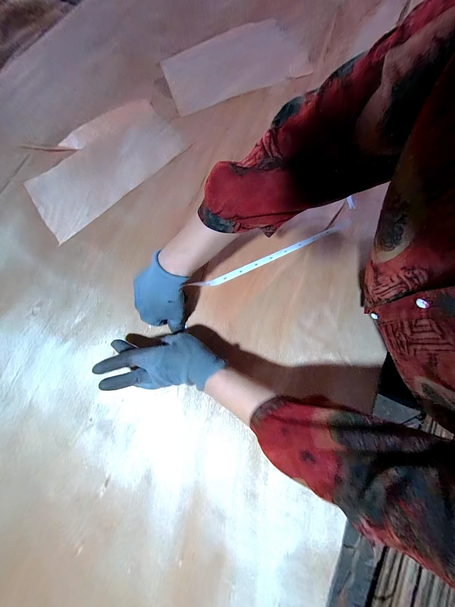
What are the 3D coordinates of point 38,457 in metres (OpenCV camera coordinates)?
(-0.300, 0.245, 0.326)

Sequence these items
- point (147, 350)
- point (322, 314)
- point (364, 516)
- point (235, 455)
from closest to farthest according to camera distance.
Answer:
point (364, 516), point (147, 350), point (235, 455), point (322, 314)

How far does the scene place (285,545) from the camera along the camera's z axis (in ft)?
0.987

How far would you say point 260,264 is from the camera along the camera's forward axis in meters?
0.393

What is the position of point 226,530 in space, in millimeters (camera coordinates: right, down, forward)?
(-2, 332, 299)

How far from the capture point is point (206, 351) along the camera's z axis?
0.282m

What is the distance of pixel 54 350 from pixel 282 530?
1.523ft

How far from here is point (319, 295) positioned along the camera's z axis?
14.99 inches

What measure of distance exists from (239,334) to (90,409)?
0.273 metres

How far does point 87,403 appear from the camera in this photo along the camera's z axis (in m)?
0.336

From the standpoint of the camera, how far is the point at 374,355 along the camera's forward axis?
14.88 inches

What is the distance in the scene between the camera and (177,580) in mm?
282

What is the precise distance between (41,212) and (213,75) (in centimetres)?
62.4

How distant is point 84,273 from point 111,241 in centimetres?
7.9

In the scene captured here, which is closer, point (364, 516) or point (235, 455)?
point (364, 516)

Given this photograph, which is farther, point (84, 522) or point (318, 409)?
point (84, 522)

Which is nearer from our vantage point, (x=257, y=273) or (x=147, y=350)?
(x=147, y=350)

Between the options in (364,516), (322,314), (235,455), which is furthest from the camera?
(322,314)

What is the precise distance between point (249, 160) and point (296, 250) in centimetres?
21.3

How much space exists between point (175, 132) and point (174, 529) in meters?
0.746

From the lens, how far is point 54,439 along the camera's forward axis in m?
0.330

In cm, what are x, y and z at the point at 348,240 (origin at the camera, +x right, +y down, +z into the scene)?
(24.4, -12.8, 41.3)

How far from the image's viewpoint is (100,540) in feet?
0.948
